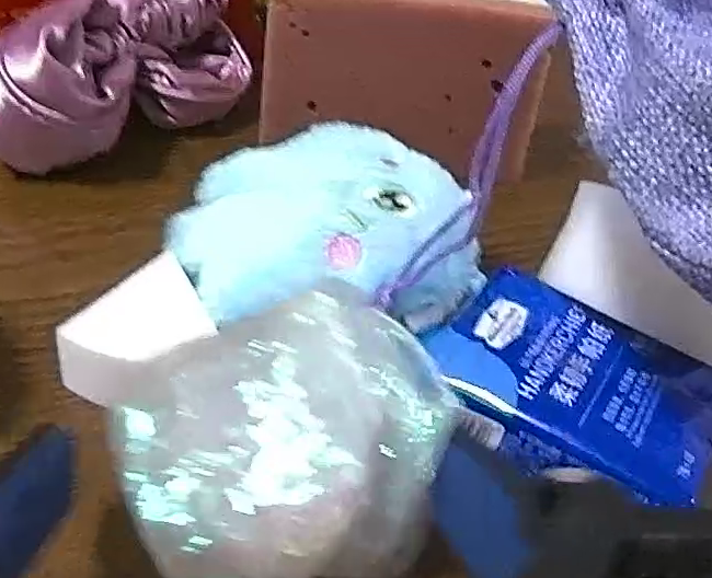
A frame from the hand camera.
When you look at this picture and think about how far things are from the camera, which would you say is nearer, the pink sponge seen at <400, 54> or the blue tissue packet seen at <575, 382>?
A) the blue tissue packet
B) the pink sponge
A)
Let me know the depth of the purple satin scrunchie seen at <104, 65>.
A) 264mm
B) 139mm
A)
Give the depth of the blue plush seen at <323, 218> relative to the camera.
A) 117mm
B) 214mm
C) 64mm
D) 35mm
B)
